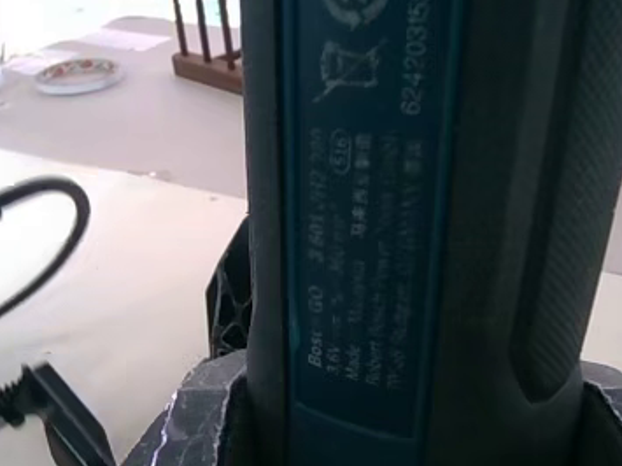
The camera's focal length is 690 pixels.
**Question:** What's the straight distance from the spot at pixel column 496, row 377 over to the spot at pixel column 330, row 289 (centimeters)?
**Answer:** 1.7 cm

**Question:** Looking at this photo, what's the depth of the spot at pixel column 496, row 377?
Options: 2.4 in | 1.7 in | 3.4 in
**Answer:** 2.4 in

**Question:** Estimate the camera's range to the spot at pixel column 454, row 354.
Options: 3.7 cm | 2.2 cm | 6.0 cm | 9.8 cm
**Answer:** 6.0 cm

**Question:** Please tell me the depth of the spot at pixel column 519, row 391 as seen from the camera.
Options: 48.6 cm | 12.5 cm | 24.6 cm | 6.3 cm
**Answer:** 6.3 cm

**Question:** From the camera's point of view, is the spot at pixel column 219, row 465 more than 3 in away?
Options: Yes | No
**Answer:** No

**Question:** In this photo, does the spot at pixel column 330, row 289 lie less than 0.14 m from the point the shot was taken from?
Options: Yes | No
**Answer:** Yes

